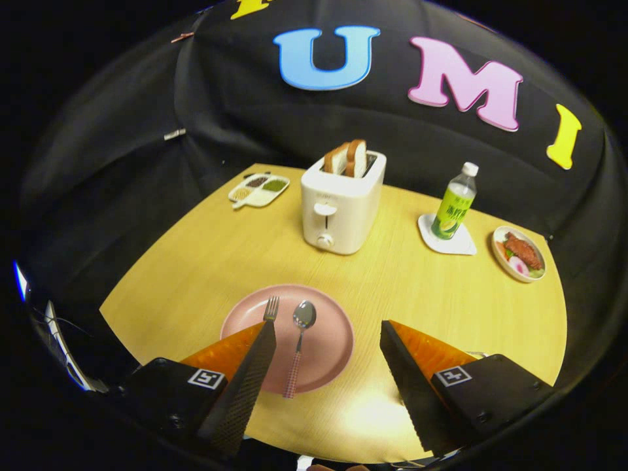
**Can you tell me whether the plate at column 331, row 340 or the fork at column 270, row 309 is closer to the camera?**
Going with the plate.

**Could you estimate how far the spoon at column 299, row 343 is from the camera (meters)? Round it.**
The camera is 0.27 meters from the spoon at column 299, row 343.

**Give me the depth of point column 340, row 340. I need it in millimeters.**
I'd say 274 millimeters.

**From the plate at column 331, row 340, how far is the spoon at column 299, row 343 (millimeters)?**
It's about 46 millimeters.

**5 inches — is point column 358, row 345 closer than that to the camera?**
no

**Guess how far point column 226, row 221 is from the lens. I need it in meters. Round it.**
Maybe 0.54 meters.

